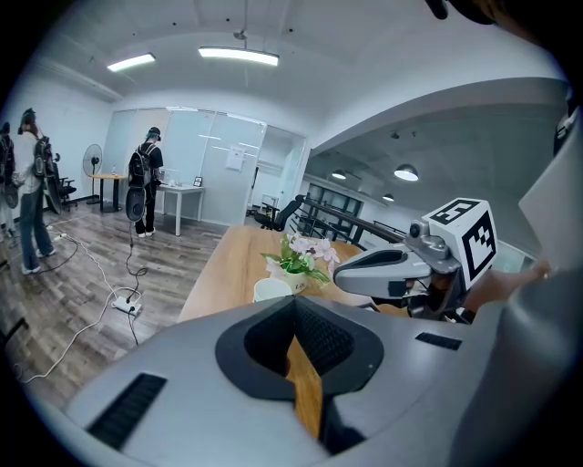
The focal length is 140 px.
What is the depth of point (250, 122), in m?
2.445
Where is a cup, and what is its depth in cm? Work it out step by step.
Pixel: (266, 289)
Endpoints: (254, 291), (287, 285)
Span in pixels = √((287 − 254)² + (291 − 285)²) = 34 px
True span ≈ 7.2 cm
Depth = focal length × true span / span in pixels = 140 × 7.2 / 34 = 29.6 cm
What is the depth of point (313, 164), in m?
4.828
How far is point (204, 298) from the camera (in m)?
0.298
